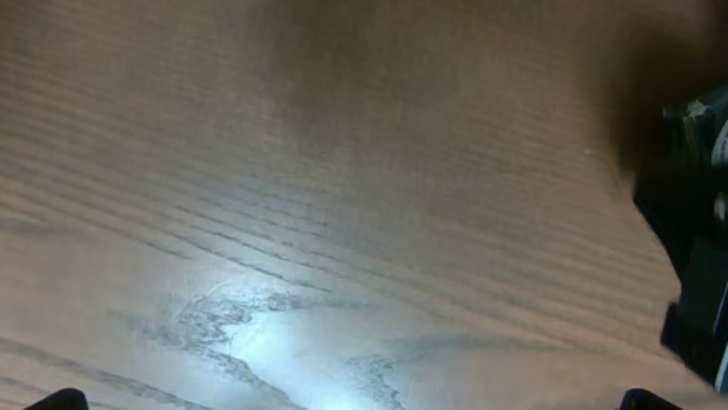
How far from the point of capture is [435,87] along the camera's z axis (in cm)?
25.4

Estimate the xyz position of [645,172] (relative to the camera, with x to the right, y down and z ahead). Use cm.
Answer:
(12.4, -1.4, 24.3)

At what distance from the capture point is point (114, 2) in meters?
0.24

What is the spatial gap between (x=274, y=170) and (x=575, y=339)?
0.567ft

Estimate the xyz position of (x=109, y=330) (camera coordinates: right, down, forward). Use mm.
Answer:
(-124, 61, 255)

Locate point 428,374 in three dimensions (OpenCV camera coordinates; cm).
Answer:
(3.3, 8.5, 27.0)

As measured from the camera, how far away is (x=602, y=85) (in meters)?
0.26

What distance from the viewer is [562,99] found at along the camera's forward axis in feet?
0.85

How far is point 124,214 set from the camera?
250 mm

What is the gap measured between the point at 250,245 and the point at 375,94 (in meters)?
0.09

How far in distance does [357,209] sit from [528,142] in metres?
0.09

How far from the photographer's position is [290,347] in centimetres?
26.3

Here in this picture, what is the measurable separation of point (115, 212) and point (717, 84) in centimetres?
29.1

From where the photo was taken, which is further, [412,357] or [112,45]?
[412,357]

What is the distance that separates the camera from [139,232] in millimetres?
251

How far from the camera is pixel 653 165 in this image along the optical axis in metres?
0.27

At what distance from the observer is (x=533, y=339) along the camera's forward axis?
0.895 ft

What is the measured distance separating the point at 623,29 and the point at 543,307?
13.7cm

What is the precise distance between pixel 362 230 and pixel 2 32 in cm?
18.4

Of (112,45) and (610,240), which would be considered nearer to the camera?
(112,45)
